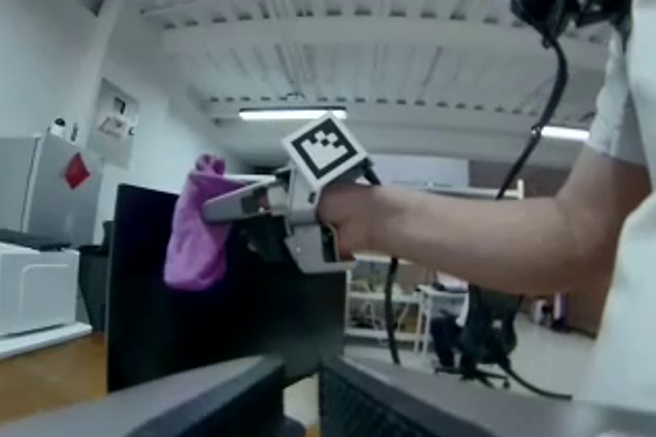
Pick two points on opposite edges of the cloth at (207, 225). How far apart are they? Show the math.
Physical size: about 6.6 cm
Opposite edges: (174, 217), (231, 231)
Size in pixels = sqrt((231 - 174)^2 + (231 - 217)^2) = 59 px
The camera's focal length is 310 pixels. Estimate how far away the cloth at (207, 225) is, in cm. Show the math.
Depth = focal length * physical size / size in pixels = 310 * 6.6 / 59 = 34.7 cm
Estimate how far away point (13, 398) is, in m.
0.454
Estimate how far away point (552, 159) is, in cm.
317.6
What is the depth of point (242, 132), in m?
4.031
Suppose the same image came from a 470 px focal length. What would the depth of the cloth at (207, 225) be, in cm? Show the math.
Depth = focal length * physical size / size in pixels = 470 * 6.6 / 59 = 52.6 cm
